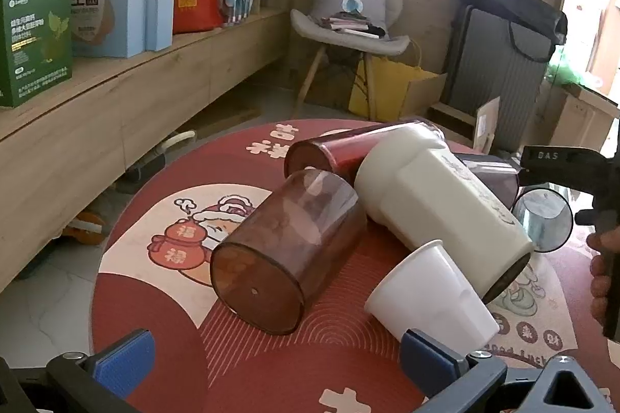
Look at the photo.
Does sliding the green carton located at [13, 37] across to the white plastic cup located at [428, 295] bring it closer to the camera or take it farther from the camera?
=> closer
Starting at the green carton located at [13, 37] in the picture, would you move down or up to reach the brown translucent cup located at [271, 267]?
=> down
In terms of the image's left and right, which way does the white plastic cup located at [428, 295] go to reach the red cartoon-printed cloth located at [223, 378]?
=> left
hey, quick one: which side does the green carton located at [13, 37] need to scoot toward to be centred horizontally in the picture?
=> right
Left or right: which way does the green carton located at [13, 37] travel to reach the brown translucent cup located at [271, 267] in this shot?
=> right
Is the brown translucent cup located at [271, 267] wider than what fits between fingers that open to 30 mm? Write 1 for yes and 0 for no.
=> 1
